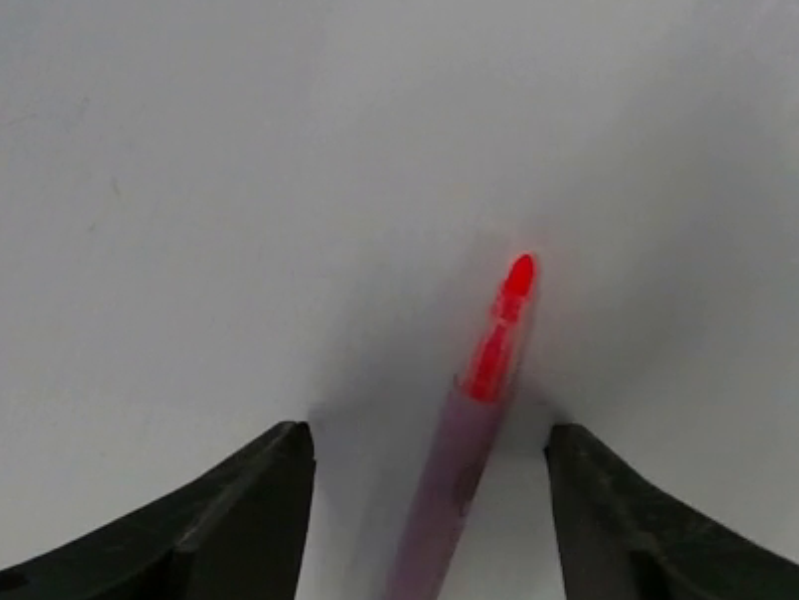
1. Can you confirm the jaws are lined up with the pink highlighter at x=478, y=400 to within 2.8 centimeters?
Yep.
